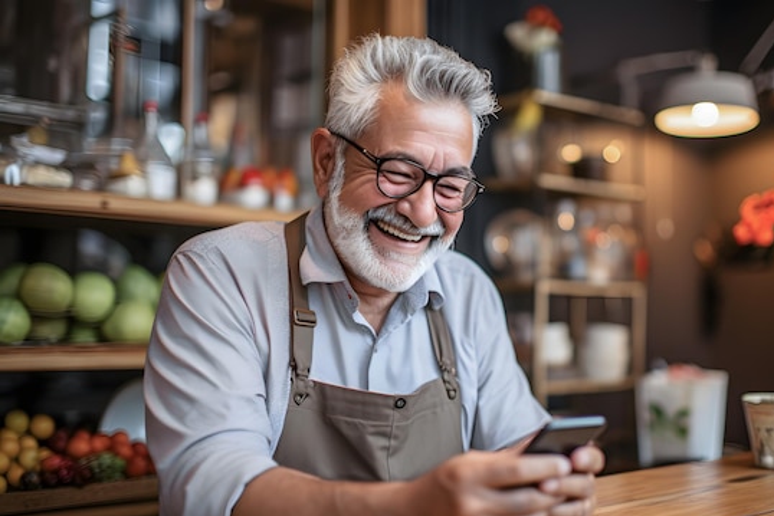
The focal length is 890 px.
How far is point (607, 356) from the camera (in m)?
4.043
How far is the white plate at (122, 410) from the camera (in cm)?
251.6
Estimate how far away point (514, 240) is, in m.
3.814
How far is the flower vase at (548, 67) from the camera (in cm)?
381.2
